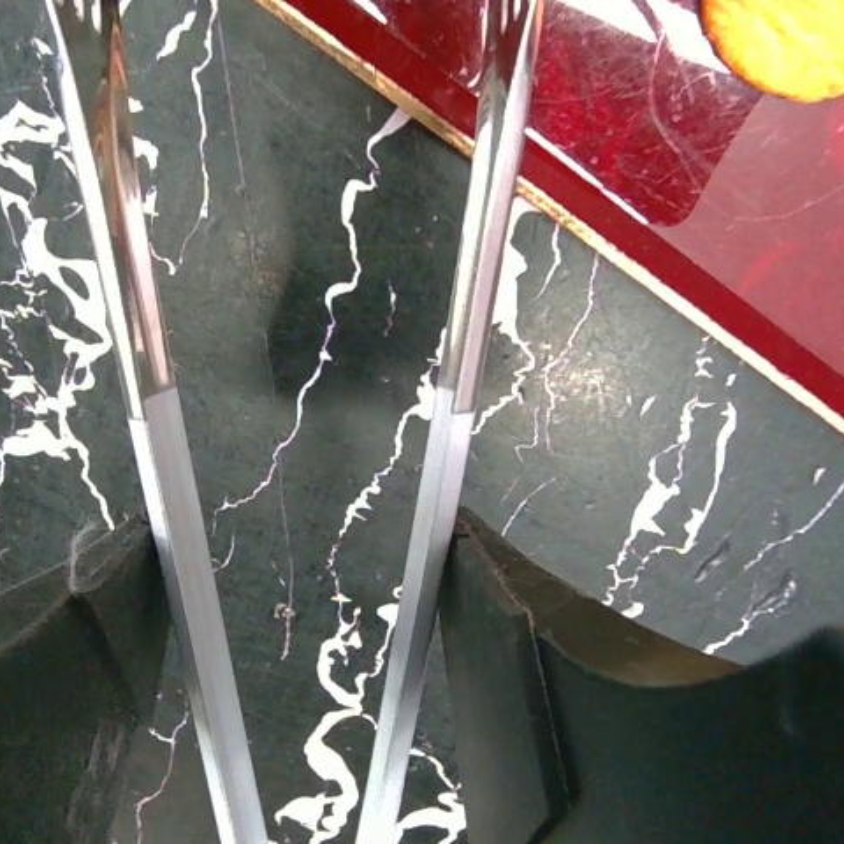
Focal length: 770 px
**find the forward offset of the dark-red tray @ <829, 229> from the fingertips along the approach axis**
Something like 53 millimetres.

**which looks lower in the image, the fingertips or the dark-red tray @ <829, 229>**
In the image, the fingertips appear lower than the dark-red tray @ <829, 229>.

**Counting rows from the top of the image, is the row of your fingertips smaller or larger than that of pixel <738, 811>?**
The row number is smaller for the fingertips.

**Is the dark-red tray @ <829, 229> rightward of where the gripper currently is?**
Yes

